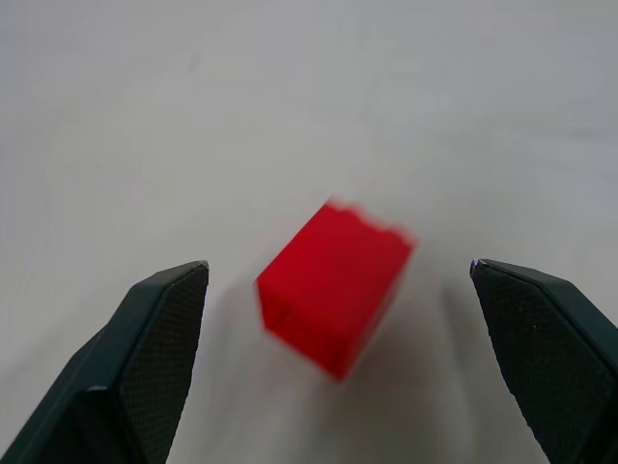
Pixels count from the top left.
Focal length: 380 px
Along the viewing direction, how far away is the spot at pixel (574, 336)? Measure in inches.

about 2.5 in

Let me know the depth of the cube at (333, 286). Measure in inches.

about 3.8 in

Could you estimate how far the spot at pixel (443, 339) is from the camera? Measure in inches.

about 4.4 in

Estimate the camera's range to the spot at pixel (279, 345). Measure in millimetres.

about 117 mm

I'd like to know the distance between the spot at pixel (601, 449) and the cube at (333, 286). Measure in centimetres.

about 5.8 cm

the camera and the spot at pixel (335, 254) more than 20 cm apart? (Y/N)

N

